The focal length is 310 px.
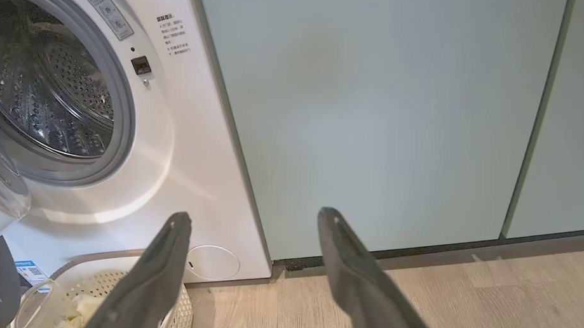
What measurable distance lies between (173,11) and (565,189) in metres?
0.64

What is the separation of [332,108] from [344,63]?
2.46 inches

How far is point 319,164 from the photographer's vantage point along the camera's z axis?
49.4cm

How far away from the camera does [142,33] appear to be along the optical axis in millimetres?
397

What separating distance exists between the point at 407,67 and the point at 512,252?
1.611 ft

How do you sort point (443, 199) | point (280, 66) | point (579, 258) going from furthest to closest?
point (579, 258), point (443, 199), point (280, 66)

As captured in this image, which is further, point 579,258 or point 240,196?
point 579,258

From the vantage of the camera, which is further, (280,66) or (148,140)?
(148,140)

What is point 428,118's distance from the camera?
459 millimetres

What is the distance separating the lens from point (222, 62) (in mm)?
405

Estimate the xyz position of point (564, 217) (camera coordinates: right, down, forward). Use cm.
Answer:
(46.6, 9.3, 56.7)

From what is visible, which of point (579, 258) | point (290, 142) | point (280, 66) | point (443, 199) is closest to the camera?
point (280, 66)

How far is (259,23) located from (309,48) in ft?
0.22

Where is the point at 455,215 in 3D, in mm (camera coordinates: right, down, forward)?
(276, 88, 558)

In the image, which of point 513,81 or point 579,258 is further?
point 579,258

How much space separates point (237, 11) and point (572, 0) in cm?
38.7

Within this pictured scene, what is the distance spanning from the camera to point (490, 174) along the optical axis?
1.686ft

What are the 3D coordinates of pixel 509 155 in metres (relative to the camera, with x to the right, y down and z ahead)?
(0.321, -0.013, 0.496)

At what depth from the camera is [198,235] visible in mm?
574

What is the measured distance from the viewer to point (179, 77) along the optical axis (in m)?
0.41

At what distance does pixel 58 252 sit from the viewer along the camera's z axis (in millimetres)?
602

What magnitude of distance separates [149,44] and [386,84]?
0.32 meters

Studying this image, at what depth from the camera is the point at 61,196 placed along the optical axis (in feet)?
1.77
